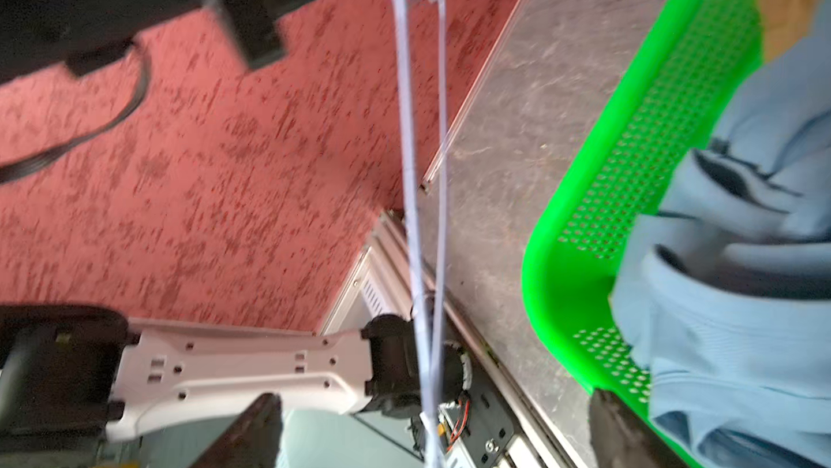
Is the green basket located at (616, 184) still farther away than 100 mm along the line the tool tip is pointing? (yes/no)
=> Yes.
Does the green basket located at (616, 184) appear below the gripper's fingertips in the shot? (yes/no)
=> No.
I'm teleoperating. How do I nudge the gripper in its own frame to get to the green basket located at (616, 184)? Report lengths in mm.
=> right 154, down 51, forward 235
